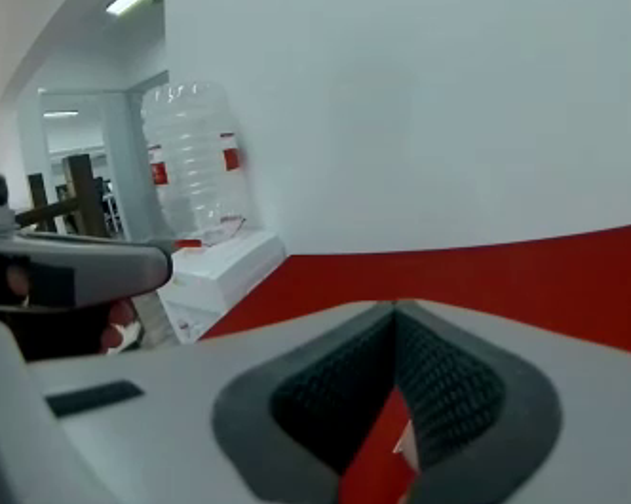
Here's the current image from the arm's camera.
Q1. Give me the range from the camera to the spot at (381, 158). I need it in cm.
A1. I'd say 71cm.

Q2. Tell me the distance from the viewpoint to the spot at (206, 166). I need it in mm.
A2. 756mm or so.

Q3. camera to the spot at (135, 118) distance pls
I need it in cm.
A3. Estimated at 358cm.

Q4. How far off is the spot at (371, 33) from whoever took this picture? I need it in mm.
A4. Maybe 571mm.

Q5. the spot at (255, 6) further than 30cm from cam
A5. yes

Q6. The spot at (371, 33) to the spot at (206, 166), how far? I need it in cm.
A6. It comes to 56cm.

